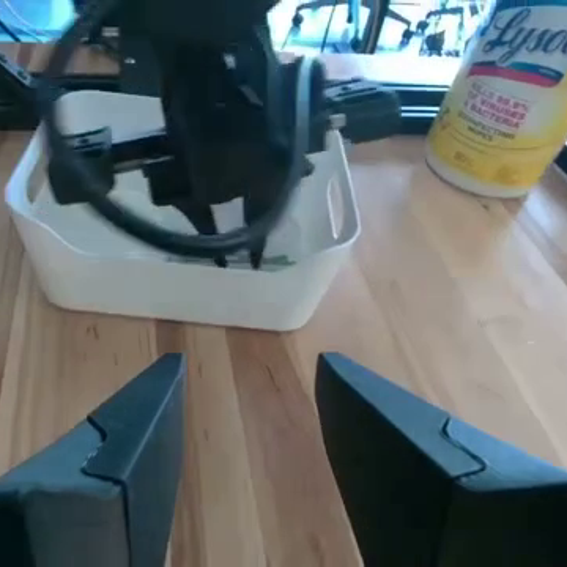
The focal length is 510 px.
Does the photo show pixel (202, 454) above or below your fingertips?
In the photo, pixel (202, 454) is below the fingertips.
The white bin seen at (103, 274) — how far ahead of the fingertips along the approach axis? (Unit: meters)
0.178 m along the approach axis.
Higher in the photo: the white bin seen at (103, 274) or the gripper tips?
The white bin seen at (103, 274) is higher in the photo.
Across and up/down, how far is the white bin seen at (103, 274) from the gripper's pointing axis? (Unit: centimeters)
The gripper should go 7.2 cm left and 4.0 cm down.
